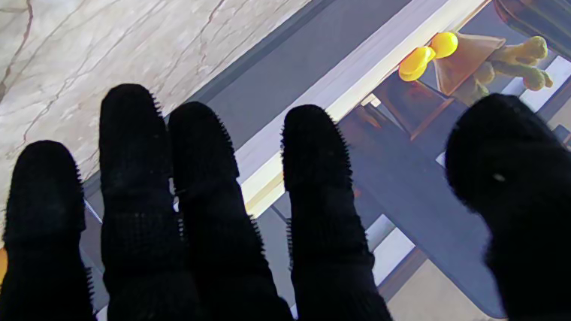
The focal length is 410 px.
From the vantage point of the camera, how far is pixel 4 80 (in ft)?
0.638

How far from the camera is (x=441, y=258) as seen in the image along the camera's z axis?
442 millimetres

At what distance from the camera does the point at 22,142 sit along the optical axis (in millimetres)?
259

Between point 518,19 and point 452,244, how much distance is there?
1.029 feet

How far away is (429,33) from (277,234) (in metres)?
0.314

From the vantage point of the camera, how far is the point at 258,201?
1.431 ft

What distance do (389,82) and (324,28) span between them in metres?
0.104

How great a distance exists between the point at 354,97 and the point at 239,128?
13.9 cm

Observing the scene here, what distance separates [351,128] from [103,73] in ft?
0.944

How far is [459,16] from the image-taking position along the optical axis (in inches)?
21.25

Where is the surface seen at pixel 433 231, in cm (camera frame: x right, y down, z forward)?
(15.1, 7.2, 45.0)

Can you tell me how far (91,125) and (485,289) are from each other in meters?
0.408

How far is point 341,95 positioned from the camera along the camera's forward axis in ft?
1.593

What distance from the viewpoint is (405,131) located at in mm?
481

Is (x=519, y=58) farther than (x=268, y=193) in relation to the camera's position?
Yes

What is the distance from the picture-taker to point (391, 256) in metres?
0.437

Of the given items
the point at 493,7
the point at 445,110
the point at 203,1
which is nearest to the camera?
the point at 203,1

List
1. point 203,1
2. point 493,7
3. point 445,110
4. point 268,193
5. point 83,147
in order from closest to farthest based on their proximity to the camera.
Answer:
point 203,1
point 83,147
point 268,193
point 445,110
point 493,7

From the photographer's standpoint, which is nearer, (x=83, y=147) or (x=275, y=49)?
(x=83, y=147)

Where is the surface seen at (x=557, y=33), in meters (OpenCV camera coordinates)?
(0.344, -0.163, 0.552)

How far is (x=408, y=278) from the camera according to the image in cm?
43.3

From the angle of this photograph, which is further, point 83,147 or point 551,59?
point 551,59

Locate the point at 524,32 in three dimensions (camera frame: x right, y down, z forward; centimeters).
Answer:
(30.1, -16.4, 54.5)
